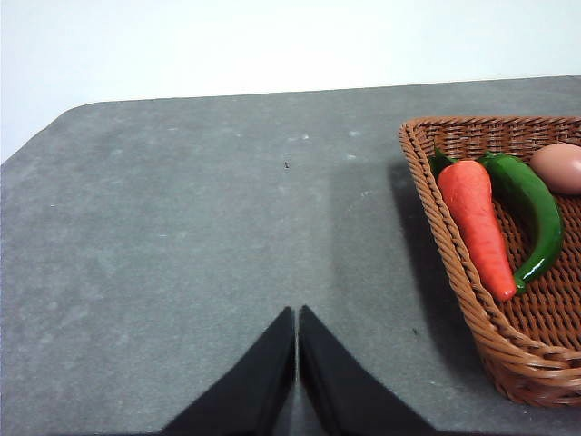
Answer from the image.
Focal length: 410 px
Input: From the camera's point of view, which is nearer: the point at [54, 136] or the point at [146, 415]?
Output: the point at [146, 415]
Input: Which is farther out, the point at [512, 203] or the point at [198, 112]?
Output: the point at [198, 112]
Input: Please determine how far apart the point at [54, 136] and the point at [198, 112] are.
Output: 8.1 in
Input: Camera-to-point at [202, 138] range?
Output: 22.0 in
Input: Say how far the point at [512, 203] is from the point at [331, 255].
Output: 6.2 in
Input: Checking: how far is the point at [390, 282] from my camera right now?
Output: 12.1 in
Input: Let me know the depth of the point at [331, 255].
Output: 13.2 in
